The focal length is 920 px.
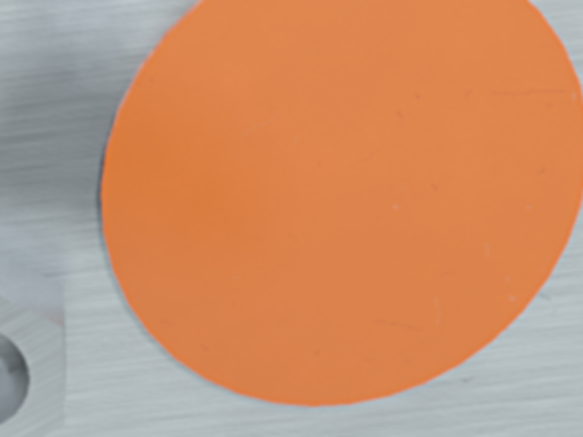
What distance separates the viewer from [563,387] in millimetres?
226

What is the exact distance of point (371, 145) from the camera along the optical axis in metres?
0.192

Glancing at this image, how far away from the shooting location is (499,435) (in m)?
0.228

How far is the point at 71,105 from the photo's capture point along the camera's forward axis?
17.9 cm

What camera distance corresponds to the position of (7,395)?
0.187 m

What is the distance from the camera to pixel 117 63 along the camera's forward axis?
17.9 centimetres

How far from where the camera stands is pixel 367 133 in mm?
191

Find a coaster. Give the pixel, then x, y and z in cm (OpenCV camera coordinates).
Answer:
(343,171), at (0.9, -0.9, 19.2)

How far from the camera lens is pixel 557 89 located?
0.644 ft
